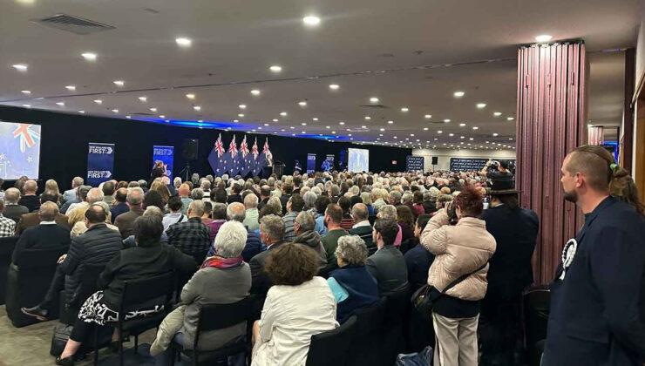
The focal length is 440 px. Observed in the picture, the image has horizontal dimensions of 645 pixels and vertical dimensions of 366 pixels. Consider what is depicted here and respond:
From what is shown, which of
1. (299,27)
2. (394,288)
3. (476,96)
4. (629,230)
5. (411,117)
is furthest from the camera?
(411,117)

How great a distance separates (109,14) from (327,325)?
4.20 metres

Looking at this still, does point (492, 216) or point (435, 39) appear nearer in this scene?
point (492, 216)

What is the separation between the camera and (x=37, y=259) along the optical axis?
14.8ft

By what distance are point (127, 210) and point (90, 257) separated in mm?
2256

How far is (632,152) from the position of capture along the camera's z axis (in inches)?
219

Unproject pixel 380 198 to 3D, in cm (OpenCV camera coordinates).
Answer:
(97, 25, 728)

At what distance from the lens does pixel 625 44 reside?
5.39 metres

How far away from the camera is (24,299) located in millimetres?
4586

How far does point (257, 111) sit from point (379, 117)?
3976mm

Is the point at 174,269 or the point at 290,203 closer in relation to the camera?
the point at 174,269

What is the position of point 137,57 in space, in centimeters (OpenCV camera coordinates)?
(-289, -197, 683)

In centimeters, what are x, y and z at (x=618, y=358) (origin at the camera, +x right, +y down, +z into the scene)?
(108, 64, 159)

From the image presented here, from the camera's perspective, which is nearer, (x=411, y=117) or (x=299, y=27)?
(x=299, y=27)

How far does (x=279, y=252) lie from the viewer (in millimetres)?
2480

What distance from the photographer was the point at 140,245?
3.57 m

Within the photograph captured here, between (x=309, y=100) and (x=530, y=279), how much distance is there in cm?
818

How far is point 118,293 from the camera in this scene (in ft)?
11.1

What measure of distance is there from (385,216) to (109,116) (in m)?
15.5

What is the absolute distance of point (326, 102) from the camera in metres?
11.4

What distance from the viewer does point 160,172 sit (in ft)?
46.9

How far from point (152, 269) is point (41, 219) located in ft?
6.22

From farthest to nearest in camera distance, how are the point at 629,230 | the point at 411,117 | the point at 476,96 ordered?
1. the point at 411,117
2. the point at 476,96
3. the point at 629,230
